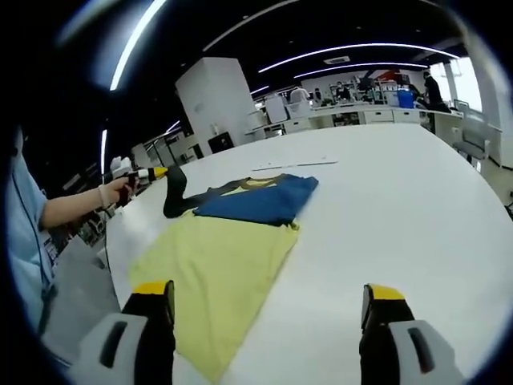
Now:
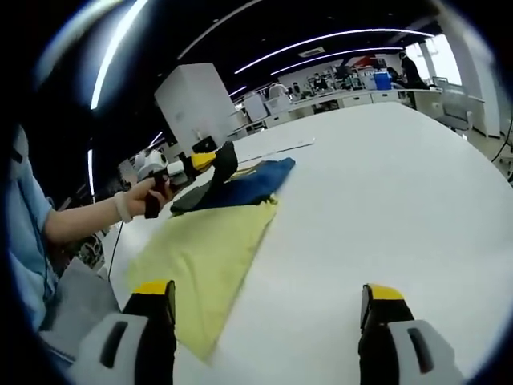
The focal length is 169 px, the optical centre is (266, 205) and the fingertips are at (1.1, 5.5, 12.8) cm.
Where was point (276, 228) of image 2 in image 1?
[296, 257]
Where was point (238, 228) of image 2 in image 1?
[255, 250]
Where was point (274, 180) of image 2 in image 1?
[296, 201]
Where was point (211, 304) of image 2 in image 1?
[224, 330]
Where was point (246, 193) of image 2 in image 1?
[265, 210]
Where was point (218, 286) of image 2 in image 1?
[232, 311]
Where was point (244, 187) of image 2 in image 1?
[262, 201]
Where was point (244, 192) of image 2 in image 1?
[263, 207]
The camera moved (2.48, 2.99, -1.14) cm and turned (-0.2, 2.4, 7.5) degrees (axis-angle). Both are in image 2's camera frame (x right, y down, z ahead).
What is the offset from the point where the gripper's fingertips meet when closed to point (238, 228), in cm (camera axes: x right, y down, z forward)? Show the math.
Same point in image 1: (255, 250)
Lens distortion: small
Without the rotation = (255, 250) rotated by (0.2, -2.4, -7.5) degrees = (254, 251)
Disparity in y = 251 - 228 = 23 px
Pixels from centre = 251 - 205 = 46 px
Depth = (focal length * move down - pixels from centre * move ahead) / disparity = (169 * 2.99 - 46 * (-1.14)) / 23 = (505.31 - (-52.44)) / 23 = 557.75 / 23 = 24.2 cm
Right of the camera = (x - centre x) * depth / focal length = (238 - 266) * 24.2 / 169 = -4.0 cm
Down from the camera = (y - centre y) * depth / focal length = (228 - 205) * 24.2 / 169 = 3.3 cm
Offset = (right, down, depth) - fingertips = (-4.0, 3.3, 24.2) - (1.1, 5.5, 12.8) = (-5.1, -2.2, 11.4) cm
Would the fingertips close on that exact spot? no
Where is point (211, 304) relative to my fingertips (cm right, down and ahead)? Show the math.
Same point in image 1: (224, 330)
Lens distortion: too large to triangulate
Estimated depth ~ 15.2 cm
Right of the camera ~ -5.9 cm
Down from the camera ~ 10.6 cm
Offset = (right, down, depth) - fingertips = (-5.9, 10.6, 15.2) - (1.1, 5.5, 12.8) = (-7.0, 5.1, 2.4) cm
Would the fingertips close on that exact spot? no
